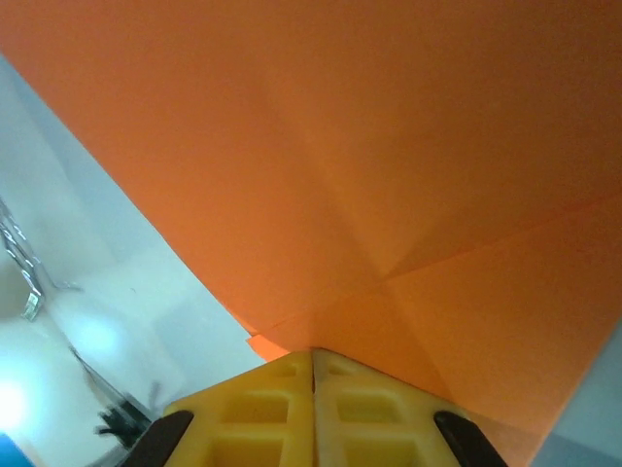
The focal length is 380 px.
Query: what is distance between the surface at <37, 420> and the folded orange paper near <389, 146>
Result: 73.3 cm
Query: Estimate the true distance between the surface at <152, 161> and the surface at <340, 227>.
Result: 5.7 cm
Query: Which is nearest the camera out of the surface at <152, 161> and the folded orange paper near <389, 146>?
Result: the folded orange paper near <389, 146>
